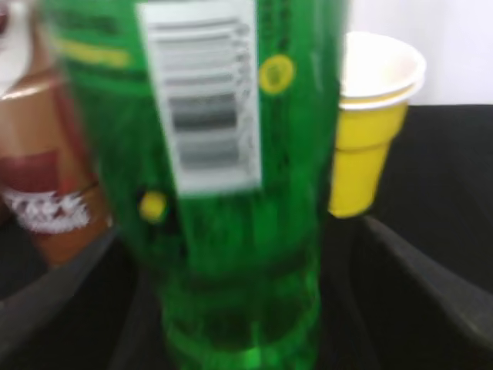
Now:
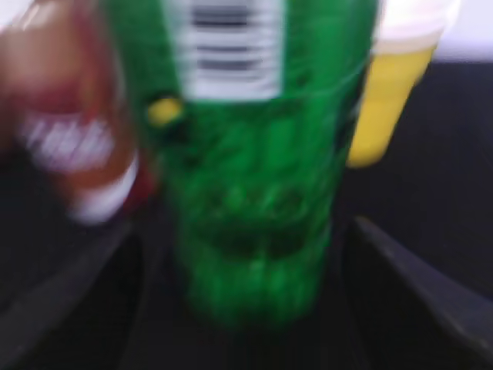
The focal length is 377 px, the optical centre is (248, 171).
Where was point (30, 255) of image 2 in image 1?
out of view
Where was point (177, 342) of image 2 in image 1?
out of view
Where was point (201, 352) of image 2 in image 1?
out of view
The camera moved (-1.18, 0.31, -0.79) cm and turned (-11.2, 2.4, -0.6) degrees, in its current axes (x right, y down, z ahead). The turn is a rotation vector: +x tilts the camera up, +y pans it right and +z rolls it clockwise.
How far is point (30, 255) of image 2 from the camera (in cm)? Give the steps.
Match in image 1: out of view, so can't triangulate
Estimated depth ≈ 12.2 cm
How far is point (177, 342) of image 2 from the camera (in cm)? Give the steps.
Match in image 1: out of view, so can't triangulate
Estimated depth ≈ 10.3 cm
